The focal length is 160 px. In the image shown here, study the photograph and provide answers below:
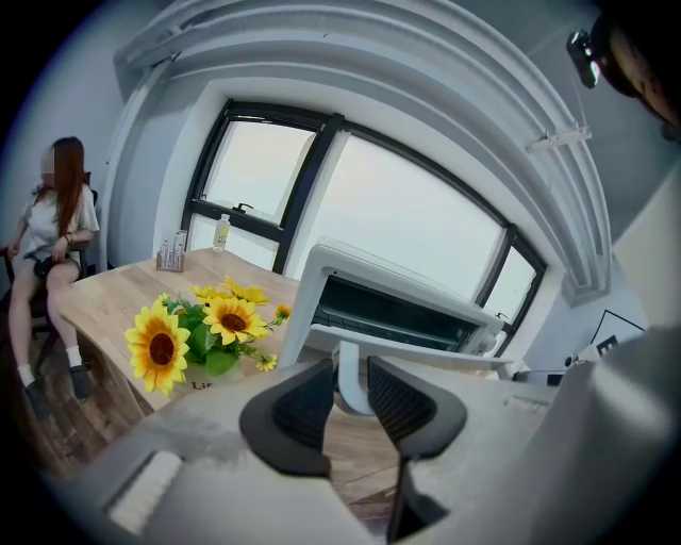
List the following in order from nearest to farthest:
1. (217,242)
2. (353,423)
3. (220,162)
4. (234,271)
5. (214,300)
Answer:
(214,300) < (353,423) < (234,271) < (217,242) < (220,162)

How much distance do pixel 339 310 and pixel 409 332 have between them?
0.127 metres

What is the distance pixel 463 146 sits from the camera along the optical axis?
621 mm

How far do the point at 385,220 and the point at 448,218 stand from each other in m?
0.500

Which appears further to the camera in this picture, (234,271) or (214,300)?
(234,271)

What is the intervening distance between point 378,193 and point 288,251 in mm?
718

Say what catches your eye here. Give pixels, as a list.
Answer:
- door handle [351, 373]

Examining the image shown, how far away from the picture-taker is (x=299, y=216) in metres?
0.958

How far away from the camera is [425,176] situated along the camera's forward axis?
3.150 feet

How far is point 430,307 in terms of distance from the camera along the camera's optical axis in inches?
8.55

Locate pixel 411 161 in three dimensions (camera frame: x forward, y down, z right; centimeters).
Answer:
(93.5, -79.8, 48.7)

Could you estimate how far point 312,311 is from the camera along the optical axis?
0.199m

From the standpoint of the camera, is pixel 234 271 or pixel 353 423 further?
pixel 234 271

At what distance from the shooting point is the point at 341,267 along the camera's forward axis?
0.591 feet

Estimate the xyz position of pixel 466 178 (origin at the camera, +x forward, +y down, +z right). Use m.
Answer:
(0.865, -0.687, 0.885)

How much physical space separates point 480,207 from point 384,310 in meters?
1.416

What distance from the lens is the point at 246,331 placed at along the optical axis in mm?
175

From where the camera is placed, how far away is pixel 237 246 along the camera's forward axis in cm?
104.1
